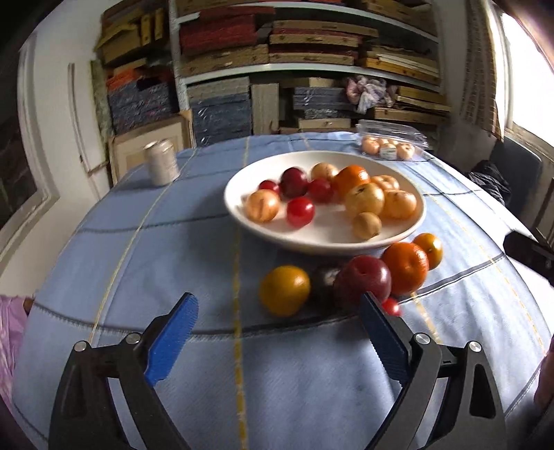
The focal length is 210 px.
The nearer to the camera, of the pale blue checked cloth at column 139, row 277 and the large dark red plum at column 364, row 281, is the large dark red plum.
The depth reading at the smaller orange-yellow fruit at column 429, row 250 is 16.0cm.
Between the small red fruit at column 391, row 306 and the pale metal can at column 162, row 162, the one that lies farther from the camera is the pale metal can.
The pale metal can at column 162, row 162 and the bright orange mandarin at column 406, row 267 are 42.1cm apart.
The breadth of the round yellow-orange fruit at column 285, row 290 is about 3.4cm.
